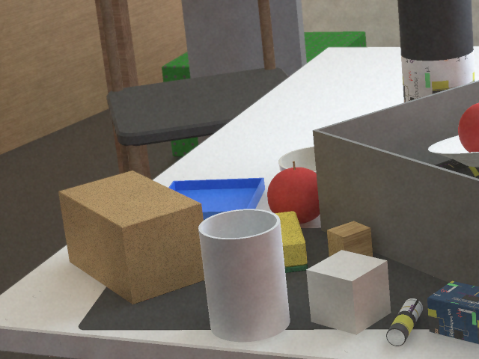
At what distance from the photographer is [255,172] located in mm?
1642

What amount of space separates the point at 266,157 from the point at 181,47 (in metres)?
3.324

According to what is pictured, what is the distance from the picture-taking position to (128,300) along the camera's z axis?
128.3 cm

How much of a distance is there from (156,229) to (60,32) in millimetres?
3235

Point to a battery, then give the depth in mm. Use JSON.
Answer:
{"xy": [404, 322], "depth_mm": 1134}

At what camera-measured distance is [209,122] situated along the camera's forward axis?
267.8 cm

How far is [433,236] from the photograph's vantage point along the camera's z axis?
124.9 centimetres

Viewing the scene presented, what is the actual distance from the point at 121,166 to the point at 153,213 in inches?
83.17

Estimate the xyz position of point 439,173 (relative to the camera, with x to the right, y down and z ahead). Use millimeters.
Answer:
(196, -6, 1215)

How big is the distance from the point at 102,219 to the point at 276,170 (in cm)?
40.8

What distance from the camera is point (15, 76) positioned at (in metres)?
4.250

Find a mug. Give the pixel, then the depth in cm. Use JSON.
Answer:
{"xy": [245, 274], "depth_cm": 114.6}

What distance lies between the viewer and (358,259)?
3.895ft

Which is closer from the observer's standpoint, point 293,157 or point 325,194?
point 325,194

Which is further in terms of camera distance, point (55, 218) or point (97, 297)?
point (55, 218)

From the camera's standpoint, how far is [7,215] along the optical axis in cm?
363.6

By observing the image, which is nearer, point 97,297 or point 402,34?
point 97,297

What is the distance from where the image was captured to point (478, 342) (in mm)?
1115

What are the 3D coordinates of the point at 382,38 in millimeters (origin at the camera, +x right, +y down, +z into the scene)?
(531, -523, 4606)
